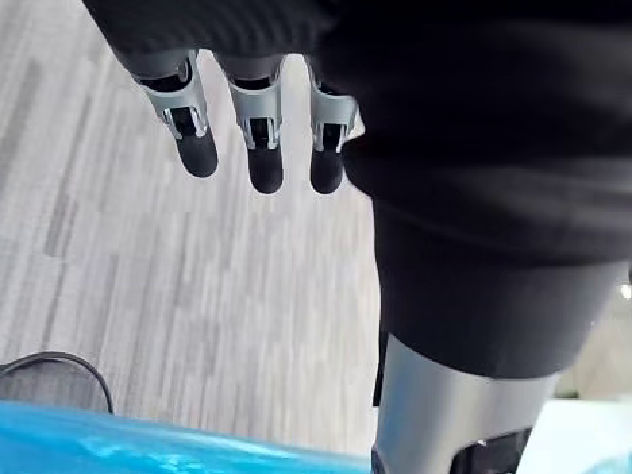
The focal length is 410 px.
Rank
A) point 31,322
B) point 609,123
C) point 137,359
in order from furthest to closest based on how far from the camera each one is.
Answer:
point 137,359 > point 31,322 > point 609,123

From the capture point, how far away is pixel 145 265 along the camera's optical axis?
40.88 inches

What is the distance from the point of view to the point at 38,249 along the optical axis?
2.593 feet

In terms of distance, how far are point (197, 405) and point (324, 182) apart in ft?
3.832

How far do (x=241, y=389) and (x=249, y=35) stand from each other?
1468mm

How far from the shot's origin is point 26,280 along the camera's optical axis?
0.762 meters

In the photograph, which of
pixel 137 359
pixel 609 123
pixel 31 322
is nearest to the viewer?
pixel 609 123

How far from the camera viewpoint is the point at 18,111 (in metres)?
0.784

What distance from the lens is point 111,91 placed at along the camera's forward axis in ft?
3.259

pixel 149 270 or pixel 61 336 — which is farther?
pixel 149 270

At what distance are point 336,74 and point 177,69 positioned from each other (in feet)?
0.238

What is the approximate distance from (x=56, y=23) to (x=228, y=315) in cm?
89.1

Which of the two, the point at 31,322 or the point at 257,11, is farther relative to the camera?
the point at 31,322

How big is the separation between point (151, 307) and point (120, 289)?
10.8cm

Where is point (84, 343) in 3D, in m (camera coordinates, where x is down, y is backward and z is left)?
(0.215, -0.854, 0.461)

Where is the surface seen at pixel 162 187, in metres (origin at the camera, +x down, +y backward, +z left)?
(-0.131, -1.126, 0.404)

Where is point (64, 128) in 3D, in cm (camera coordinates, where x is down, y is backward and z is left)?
(-21.4, -86.4, 49.9)

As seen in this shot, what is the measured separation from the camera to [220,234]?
1.379 meters

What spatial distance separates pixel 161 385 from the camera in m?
1.048

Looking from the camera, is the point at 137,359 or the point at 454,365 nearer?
the point at 454,365

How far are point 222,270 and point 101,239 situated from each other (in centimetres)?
48.2

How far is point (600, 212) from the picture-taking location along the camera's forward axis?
0.049m

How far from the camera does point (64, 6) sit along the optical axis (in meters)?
0.895
